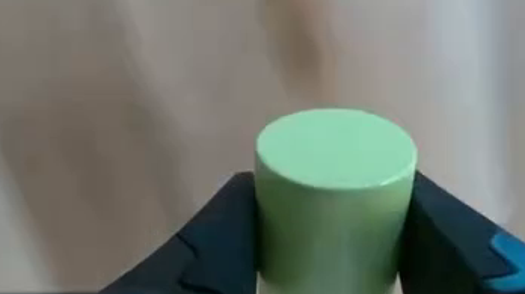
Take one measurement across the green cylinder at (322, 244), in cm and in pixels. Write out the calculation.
Actual span ≈ 2.4 cm
Endpoints: (261, 244), (397, 244)
Span in pixels = 397 - 261 = 136 px
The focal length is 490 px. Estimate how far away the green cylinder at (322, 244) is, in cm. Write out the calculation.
Depth = focal length × actual span / span in pixels = 490 × 2.4 / 136 = 8.6 cm
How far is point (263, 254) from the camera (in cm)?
9.1
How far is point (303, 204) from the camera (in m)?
0.079
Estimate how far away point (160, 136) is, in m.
0.125
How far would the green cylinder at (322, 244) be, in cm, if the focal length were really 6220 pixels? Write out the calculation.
Depth = focal length × actual span / span in pixels = 6220 × 2.4 / 136 = 109.8 cm
